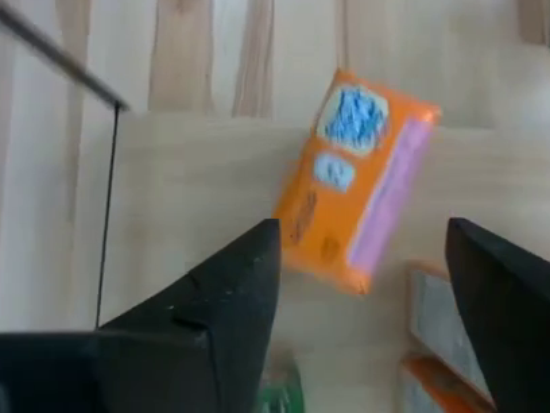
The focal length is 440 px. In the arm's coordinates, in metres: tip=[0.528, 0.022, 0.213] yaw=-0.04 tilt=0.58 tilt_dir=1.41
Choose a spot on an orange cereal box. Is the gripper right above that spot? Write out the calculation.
Orange cereal box: pixel (340, 205)
Going straight down, the gripper lands at: (356, 247)
Error right in the image ≈ -0.006 m
Error up in the image ≈ 0.014 m
Image right, in the arm's axes = (cos(yaw), sin(yaw)) = (cos(-0.04), sin(-0.04)) = (0.999, -0.040)
Image up, in the arm's axes = (-sin(yaw), cos(yaw)) = (0.040, 0.999)
Move = error right × image right + error up × image up = -0.006 × (0.999, -0.040) + 0.014 × (0.040, 0.999) = (-0.005, 0.014) m
Target = tip + move = (0.528, 0.022) + (-0.005, 0.014) = (0.523, 0.036) m
Distance to move = √((-0.005)² + 0.014²) = 0.015 m
Lined up (within 0.02 m)? 0.015 < 0.02, so yes
